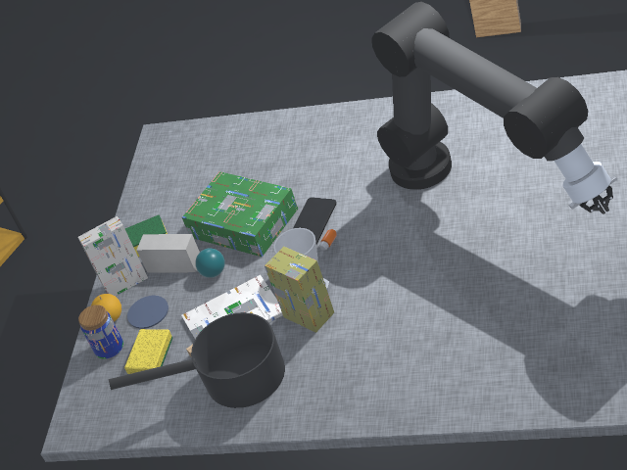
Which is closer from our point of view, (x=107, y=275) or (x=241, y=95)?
(x=107, y=275)

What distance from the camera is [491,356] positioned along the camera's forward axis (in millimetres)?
2496

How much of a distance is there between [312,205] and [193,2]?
2156mm

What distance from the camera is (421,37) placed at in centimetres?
255.4

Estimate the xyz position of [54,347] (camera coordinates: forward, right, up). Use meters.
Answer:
(3.731, -0.747, -0.323)

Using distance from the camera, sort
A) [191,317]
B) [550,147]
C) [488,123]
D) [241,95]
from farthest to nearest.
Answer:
1. [241,95]
2. [488,123]
3. [191,317]
4. [550,147]

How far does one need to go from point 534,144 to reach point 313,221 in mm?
653

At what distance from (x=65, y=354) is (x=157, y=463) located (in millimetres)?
533

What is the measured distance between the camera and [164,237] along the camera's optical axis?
2.85 meters

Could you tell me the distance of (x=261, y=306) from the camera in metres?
2.72

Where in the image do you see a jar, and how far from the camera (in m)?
(100, 332), 2.674 m

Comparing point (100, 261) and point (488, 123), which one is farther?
point (488, 123)

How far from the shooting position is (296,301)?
2605mm

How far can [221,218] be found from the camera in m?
2.87

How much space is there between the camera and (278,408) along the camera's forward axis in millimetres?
2529

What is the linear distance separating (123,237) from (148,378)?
38.9 cm

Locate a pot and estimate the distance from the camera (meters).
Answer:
[227, 358], 2.648 meters

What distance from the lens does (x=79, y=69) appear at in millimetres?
4724

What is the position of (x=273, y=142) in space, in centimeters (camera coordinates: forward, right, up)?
(311.8, -9.6, 22.3)
